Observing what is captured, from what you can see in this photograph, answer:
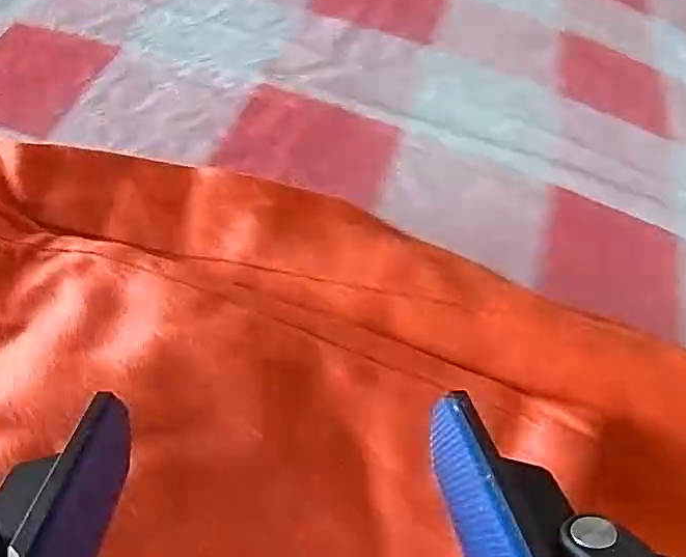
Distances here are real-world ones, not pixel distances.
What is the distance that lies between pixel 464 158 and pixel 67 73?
149mm

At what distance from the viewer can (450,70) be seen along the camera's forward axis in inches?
9.69

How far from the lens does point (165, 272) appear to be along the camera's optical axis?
15.3cm

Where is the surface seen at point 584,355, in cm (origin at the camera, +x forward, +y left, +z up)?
(15.1, -6.1, -1.9)

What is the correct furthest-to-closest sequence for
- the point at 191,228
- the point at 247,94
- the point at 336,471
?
the point at 247,94 > the point at 191,228 > the point at 336,471

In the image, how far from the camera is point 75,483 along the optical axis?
0.085 meters

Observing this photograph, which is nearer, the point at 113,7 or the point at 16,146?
the point at 16,146

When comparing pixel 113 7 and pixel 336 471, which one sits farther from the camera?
pixel 113 7

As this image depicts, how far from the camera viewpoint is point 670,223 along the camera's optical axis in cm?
22.2

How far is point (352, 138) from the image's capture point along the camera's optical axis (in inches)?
8.53

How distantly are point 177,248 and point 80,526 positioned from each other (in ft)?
0.283

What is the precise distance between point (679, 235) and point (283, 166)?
150 mm

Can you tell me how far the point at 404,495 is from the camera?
0.454 ft

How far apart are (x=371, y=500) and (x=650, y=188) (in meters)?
0.169

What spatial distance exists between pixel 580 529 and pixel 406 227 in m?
0.132

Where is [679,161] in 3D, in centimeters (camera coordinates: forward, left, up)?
(24.3, -14.4, 4.8)

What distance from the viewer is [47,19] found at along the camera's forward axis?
0.758ft

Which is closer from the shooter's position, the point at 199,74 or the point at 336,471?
the point at 336,471

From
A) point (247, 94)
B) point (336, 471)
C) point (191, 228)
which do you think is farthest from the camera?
point (247, 94)

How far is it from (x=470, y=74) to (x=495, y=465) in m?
0.191

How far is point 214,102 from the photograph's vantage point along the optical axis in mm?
216

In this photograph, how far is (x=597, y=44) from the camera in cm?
27.9

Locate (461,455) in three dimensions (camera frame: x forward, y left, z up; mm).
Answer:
(103, -20, -30)
